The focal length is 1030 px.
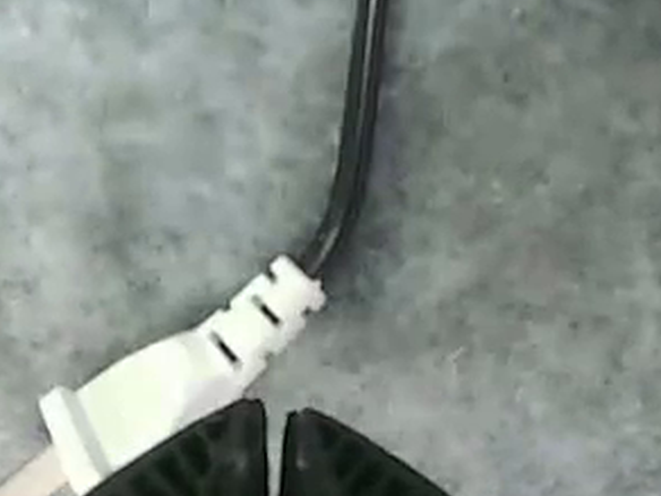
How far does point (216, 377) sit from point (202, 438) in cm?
2.1

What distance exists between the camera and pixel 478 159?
135 mm

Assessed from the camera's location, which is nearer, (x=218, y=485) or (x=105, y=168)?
(x=218, y=485)

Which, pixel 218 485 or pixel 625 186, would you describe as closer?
pixel 218 485

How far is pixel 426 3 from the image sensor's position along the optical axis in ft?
0.426

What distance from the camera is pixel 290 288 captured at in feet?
0.449

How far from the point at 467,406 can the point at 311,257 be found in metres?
0.031

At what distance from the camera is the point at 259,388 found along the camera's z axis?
5.73 inches

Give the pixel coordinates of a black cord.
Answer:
(376, 46)

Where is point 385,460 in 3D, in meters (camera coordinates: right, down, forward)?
(0.006, 0.024, 0.114)

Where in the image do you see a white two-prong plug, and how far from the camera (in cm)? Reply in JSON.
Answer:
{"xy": [164, 390], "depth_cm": 13.8}

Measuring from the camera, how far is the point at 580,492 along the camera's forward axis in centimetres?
14.8

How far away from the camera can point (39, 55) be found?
0.437 feet

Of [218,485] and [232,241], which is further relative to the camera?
[232,241]

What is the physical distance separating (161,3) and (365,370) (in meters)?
0.057

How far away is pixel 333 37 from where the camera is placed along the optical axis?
0.132 metres

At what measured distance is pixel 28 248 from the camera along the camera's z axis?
14.1cm

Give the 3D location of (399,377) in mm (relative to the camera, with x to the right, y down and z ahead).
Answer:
(10, 18, 144)

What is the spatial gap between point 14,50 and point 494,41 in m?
0.062
